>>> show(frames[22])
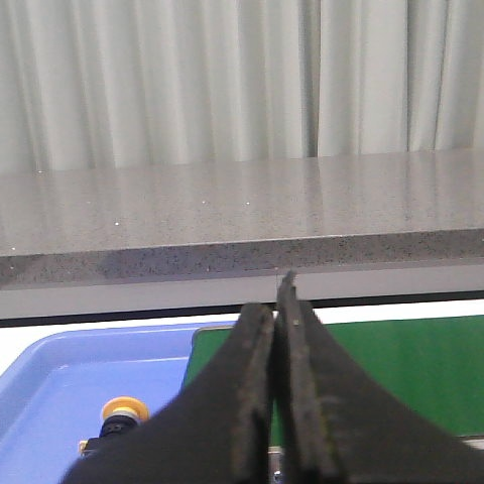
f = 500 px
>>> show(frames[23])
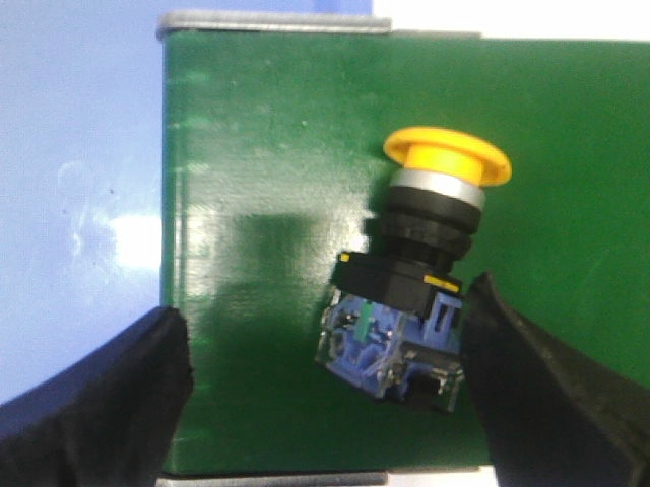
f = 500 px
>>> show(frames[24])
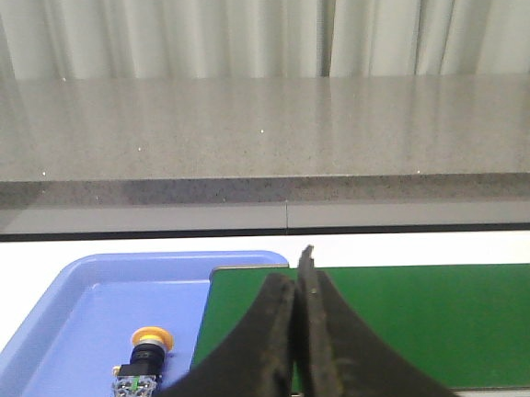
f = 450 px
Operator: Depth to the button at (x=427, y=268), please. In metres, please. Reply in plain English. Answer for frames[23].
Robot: The button at (x=427, y=268) has a depth from the camera of 0.14 m.
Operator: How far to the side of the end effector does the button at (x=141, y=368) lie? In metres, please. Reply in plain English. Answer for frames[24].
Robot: Measured sideways from the fingers, the position of the button at (x=141, y=368) is 0.13 m to the left.
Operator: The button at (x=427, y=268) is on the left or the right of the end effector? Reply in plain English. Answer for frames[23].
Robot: Horizontally, the button at (x=427, y=268) is offset from the gripper to the right.
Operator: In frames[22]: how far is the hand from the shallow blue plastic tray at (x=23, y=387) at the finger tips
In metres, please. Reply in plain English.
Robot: The Euclidean distance from the gripper fingertips to the shallow blue plastic tray at (x=23, y=387) is 0.42 m.
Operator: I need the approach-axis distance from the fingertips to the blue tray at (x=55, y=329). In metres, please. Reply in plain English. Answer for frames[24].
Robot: Moving straight along its axis, the tool tip reaches the level of the blue tray at (x=55, y=329) after 0.29 m.
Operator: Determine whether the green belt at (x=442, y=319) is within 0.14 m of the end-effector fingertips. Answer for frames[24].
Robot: no
